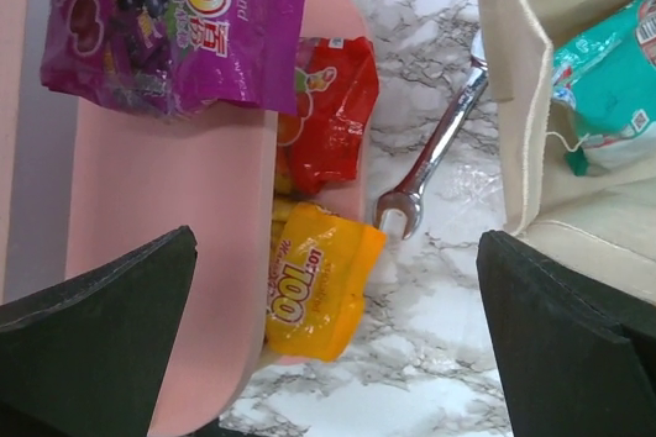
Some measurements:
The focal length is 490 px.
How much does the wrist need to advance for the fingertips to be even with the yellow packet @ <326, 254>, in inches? 5.3 in.
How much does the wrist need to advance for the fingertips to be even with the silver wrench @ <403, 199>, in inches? 8.1 in.
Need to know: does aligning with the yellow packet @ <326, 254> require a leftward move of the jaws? Yes.
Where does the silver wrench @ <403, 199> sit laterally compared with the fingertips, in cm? Right: 4.9 cm.
